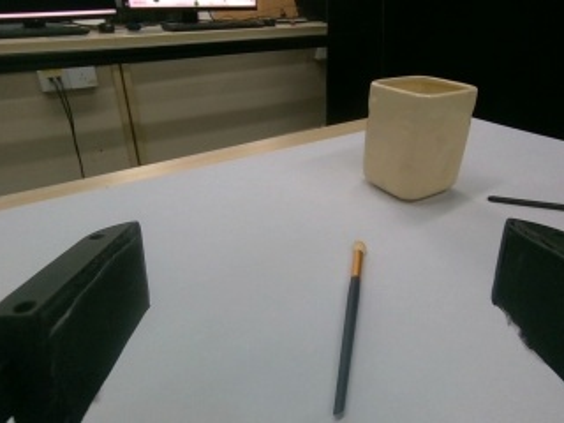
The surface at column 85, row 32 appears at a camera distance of 142.7 centimeters.
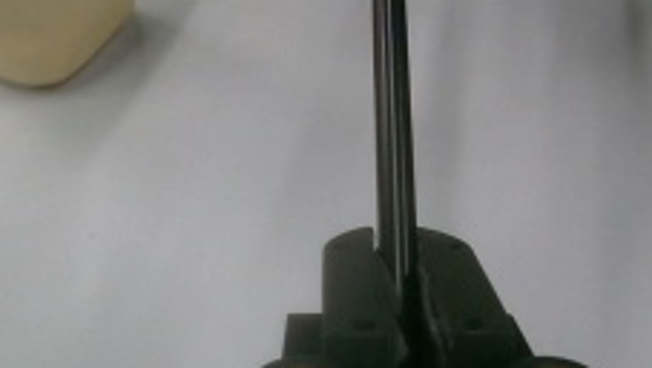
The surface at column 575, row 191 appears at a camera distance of 27.6 centimeters.
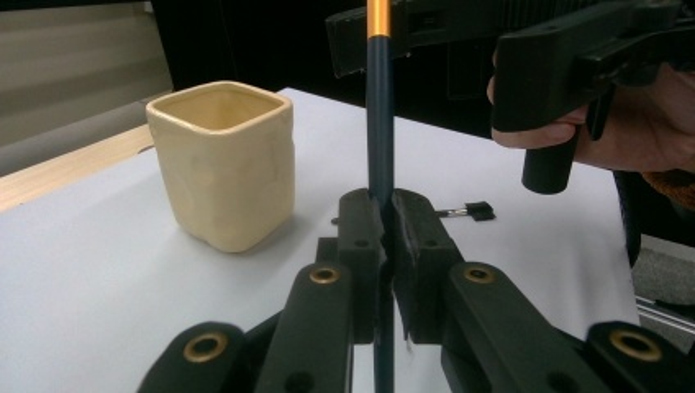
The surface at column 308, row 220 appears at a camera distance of 32.9 centimeters.
